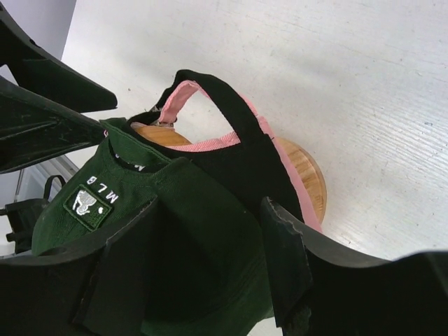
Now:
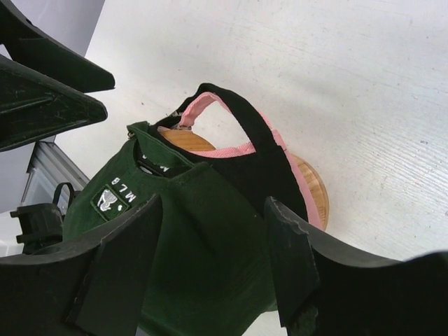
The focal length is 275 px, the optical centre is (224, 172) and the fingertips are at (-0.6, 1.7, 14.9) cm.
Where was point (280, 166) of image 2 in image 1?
[268, 156]
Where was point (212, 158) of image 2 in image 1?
[192, 152]
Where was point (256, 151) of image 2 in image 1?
[241, 141]
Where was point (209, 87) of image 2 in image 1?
[188, 74]
